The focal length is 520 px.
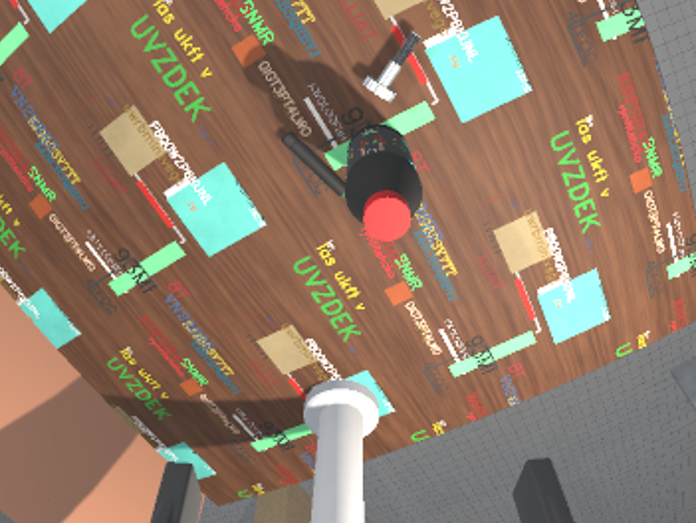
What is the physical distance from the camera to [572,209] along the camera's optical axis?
0.48 meters

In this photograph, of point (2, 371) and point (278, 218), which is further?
point (2, 371)

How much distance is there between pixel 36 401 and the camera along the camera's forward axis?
562mm

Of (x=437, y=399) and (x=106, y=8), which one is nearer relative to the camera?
(x=106, y=8)

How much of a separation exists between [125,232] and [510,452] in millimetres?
1872

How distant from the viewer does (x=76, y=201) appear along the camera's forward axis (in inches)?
19.17

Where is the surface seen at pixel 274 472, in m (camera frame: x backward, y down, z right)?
(-0.673, 0.292, -0.101)

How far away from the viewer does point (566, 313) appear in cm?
54.2

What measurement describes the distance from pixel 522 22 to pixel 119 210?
0.42 meters

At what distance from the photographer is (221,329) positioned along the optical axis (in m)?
0.56

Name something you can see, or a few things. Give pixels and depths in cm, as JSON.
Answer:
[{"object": "bottle", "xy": [381, 181], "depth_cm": 34.4}, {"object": "bolt", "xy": [391, 70], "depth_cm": 41.0}, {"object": "marker", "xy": [314, 163], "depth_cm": 45.7}]

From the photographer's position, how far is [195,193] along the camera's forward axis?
484 mm

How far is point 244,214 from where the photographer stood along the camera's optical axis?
0.49 m

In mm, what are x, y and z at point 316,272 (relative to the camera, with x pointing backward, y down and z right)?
(-524, 11, -32)

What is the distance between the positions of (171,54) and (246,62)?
2.75 inches

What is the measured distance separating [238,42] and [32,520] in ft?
1.83

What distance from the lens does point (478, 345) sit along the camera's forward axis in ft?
1.85
